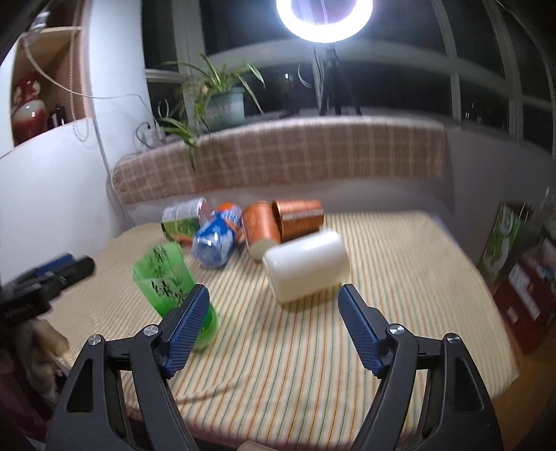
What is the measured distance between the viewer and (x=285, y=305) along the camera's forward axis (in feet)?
0.86

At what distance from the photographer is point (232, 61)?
0.87m

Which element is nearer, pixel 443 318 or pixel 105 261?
pixel 443 318

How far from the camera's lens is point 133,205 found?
0.57m

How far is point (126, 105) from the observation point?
0.53 meters

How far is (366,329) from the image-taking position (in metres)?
0.07

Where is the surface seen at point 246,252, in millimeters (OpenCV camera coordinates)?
(-47, 39, 371)

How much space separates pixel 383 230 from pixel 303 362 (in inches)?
11.12

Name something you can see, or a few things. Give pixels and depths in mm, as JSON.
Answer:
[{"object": "checked cushion", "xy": [278, 156], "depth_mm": 433}, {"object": "white cup", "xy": [306, 265], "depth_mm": 235}, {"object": "blue cup", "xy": [217, 239], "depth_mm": 320}, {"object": "potted plant", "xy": [222, 101], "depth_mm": 488}, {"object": "striped cloth table", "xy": [312, 347], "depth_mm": 205}, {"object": "green-and-white printed cup", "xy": [182, 218], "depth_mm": 377}]

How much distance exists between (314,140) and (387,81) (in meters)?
0.96

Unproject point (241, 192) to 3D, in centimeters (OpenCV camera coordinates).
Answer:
(-7.6, -9.1, 49.4)

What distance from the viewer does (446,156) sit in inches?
13.87

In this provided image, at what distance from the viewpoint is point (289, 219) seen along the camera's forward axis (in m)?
0.35

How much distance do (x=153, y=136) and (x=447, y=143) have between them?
2.939ft

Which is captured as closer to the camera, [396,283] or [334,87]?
[396,283]

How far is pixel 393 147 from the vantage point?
0.38m

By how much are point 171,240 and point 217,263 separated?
15.1cm

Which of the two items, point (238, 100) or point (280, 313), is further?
point (238, 100)
